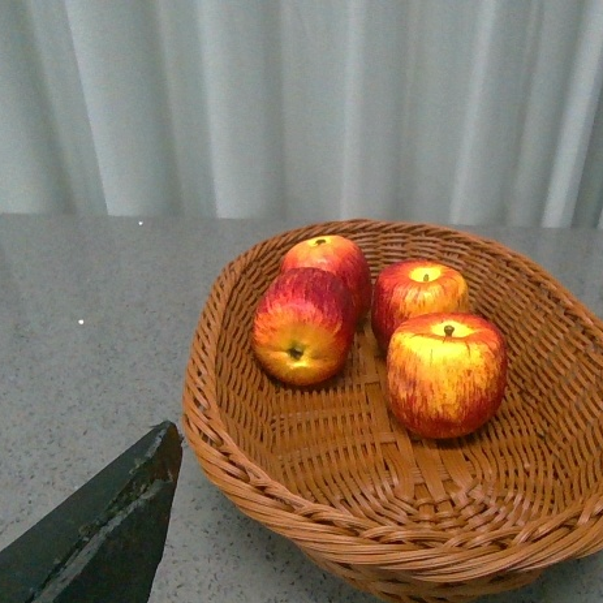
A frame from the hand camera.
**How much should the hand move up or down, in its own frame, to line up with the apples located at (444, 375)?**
3.4 inches down.

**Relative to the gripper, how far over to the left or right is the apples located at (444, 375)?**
1.7 inches right.

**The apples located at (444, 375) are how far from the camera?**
10.3 inches.

